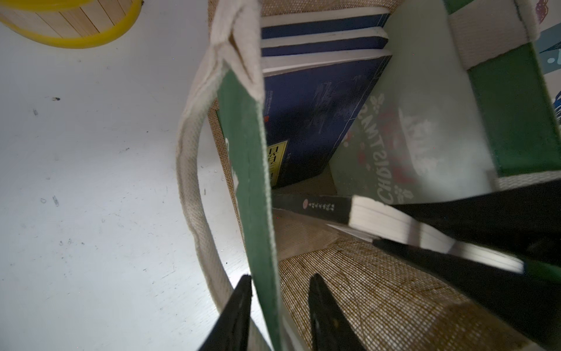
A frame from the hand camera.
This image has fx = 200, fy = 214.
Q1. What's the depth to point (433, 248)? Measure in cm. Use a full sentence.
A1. Measured from the camera, point (433, 248) is 10.2 cm away.

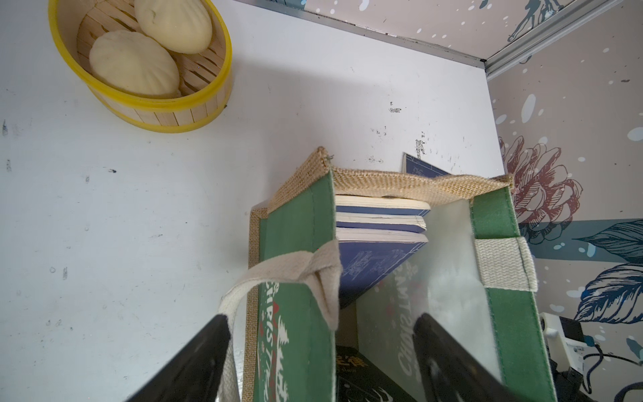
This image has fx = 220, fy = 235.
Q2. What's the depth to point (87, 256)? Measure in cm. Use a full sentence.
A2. Measured from the camera, point (87, 256) is 24.5 cm away.

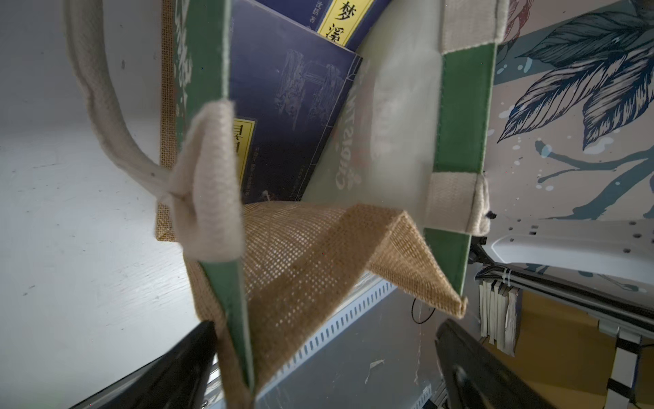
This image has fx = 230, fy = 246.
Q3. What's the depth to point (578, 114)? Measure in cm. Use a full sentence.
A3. Measured from the camera, point (578, 114) is 49.4 cm away.

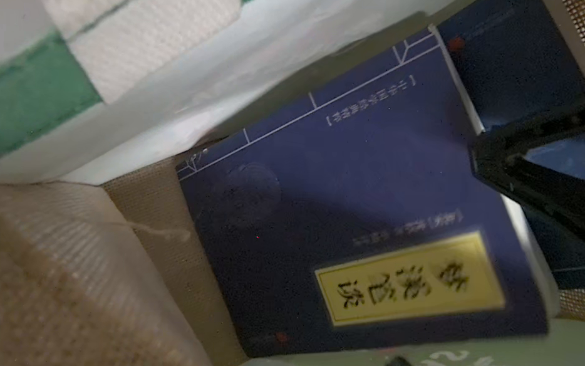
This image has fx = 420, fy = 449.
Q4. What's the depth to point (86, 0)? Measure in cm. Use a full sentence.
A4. Measured from the camera, point (86, 0) is 6.4 cm away.

